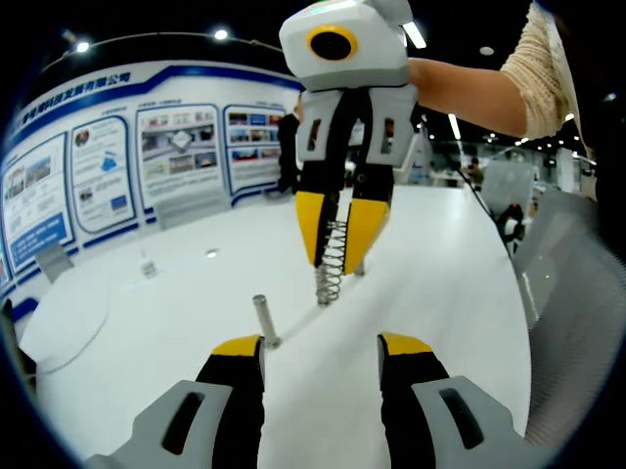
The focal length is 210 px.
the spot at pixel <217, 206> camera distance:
1.055 m
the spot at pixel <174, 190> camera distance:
1.709 m
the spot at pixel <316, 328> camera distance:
0.205 m
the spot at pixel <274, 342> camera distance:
0.181 m
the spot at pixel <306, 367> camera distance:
0.156 m
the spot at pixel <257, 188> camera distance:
2.521 m
